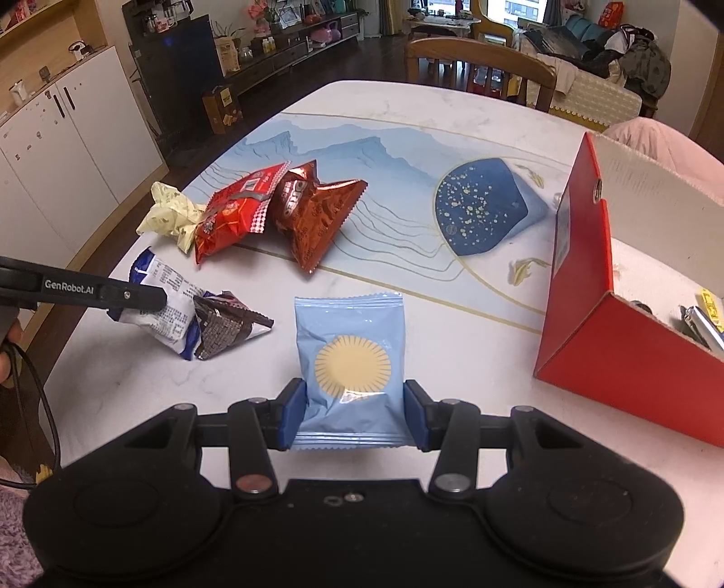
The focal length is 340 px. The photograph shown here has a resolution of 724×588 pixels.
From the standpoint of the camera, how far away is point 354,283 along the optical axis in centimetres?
28.1

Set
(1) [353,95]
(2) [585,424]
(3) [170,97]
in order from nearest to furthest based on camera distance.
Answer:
(2) [585,424] < (1) [353,95] < (3) [170,97]

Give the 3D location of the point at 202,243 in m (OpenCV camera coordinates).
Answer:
(-0.142, -0.061, 0.286)

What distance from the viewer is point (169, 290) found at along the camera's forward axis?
0.229m

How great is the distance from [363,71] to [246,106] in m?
1.127

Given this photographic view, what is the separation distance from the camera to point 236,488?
0.179 feet

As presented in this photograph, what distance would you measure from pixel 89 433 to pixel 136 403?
0.213 ft

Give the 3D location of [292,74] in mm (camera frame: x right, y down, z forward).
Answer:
(-606, -2218, 2596)

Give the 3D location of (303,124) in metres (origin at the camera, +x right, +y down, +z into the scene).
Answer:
(-0.080, -0.280, 0.456)

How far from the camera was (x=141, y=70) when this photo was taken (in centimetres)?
139.5

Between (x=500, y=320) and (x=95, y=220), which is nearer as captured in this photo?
(x=500, y=320)

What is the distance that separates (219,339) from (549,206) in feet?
1.181

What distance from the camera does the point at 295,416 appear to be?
0.117 meters

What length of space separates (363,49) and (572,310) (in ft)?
13.615

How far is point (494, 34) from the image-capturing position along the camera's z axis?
2.786 meters

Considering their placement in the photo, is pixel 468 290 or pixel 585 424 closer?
pixel 585 424

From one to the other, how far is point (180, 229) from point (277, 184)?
0.118 meters

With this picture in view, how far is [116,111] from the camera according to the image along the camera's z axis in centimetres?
125.7

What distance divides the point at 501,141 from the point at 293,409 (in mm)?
455

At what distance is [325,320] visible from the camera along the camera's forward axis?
158mm

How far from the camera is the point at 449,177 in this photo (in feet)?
1.170

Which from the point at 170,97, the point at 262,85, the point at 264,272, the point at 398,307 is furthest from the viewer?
the point at 262,85

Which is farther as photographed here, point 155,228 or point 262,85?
point 262,85
